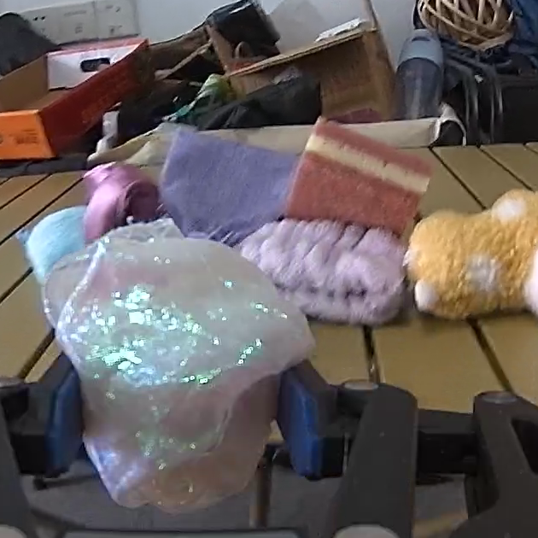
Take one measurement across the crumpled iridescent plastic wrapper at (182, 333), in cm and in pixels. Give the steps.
Actual span: about 6.0 cm
Edge pixels: (151, 223), (228, 497)
Span in the image = sqrt((228 - 151)^2 + (497 - 223)^2) = 285 px
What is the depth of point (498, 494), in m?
0.06
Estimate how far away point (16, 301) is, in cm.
42.3
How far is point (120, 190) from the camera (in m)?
0.38
